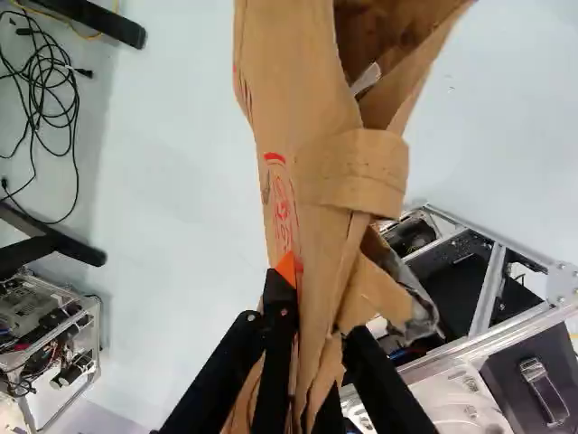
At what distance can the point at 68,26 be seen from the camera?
679 millimetres

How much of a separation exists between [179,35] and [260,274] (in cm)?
87.3

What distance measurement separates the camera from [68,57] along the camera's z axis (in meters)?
0.709

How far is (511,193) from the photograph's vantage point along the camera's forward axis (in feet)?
2.391

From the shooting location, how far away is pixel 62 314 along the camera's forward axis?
87.4cm

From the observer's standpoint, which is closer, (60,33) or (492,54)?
(492,54)

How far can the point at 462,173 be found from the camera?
2.377ft

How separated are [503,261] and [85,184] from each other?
1323 mm

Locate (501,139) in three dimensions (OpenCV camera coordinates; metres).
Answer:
(0.661, -0.278, 0.683)

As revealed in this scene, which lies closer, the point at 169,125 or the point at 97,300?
the point at 169,125

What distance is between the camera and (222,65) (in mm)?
687

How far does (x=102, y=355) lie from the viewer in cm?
116.8

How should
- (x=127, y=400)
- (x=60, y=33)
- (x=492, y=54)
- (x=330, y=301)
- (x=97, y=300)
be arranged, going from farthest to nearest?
(x=127, y=400)
(x=97, y=300)
(x=60, y=33)
(x=492, y=54)
(x=330, y=301)

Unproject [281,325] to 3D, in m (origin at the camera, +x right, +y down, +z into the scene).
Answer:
(-0.009, 0.055, 0.119)

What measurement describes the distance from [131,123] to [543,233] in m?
1.542

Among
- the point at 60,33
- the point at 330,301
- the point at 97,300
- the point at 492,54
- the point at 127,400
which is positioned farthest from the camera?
the point at 127,400

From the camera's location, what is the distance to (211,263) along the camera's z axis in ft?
3.006

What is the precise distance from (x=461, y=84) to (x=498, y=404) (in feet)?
2.641

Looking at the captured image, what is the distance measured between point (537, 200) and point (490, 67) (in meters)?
0.475

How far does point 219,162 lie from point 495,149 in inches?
36.84

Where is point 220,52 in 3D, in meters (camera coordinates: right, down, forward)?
(-0.242, -0.547, 0.676)

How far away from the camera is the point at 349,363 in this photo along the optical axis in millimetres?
114

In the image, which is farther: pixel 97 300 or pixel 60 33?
pixel 97 300
